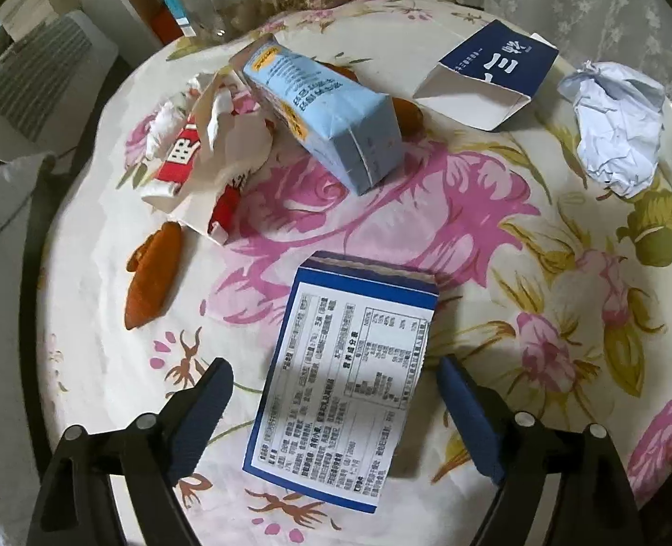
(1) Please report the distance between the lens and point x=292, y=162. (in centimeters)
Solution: 16.1cm
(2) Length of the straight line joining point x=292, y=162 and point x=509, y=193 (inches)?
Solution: 4.9in
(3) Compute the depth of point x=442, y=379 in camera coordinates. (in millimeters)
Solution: 104mm
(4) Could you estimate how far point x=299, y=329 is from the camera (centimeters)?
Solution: 11.0cm
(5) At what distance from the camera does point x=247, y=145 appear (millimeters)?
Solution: 141mm
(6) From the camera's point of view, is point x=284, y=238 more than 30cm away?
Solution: no
